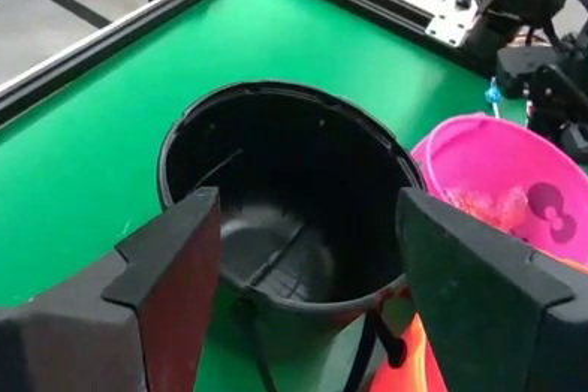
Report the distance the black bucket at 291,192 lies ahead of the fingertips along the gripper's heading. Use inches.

11.2

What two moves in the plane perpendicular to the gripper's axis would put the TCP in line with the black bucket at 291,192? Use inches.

right 0.2, then down 5.6

